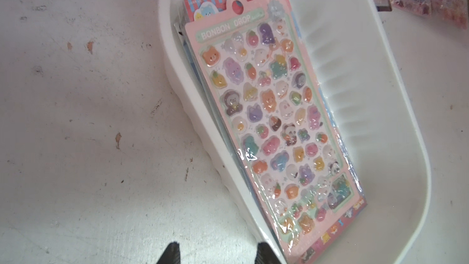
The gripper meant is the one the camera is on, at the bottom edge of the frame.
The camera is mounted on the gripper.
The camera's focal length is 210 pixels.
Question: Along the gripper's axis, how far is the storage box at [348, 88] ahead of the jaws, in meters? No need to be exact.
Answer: 0.14 m

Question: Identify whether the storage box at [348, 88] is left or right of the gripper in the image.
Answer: right

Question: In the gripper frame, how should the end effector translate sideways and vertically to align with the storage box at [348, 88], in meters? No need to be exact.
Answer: right by 0.13 m / up by 0.04 m

